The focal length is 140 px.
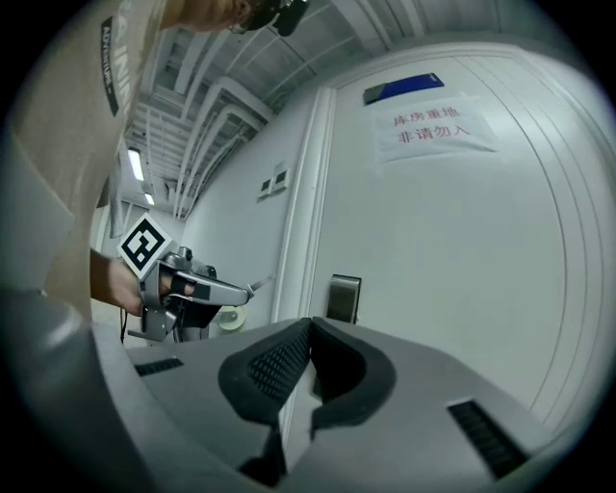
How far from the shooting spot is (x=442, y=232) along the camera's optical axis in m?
0.21

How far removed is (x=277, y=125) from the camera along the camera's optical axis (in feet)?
2.58

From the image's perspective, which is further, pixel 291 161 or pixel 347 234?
pixel 291 161

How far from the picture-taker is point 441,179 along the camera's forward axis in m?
0.22

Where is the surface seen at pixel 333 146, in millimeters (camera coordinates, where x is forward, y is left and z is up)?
(431, -74, 338)

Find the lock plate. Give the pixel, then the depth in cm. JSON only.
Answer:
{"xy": [342, 296], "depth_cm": 30.8}

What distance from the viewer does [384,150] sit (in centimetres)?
31.5

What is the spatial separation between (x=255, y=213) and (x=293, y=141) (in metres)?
0.39

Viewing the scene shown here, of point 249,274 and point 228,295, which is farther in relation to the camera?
point 249,274

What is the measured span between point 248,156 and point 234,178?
8.56 inches

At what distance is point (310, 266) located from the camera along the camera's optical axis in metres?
0.39

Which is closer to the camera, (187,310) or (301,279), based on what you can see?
(187,310)

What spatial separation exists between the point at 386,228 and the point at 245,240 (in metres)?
0.59

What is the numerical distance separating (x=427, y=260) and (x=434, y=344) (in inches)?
6.00

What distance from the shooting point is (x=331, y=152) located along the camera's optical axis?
43.1 centimetres

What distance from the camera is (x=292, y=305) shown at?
1.262ft

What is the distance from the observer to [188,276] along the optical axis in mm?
154

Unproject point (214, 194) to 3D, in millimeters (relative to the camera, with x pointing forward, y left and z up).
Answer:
(1446, 1118, 604)

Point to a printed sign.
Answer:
(433, 126)
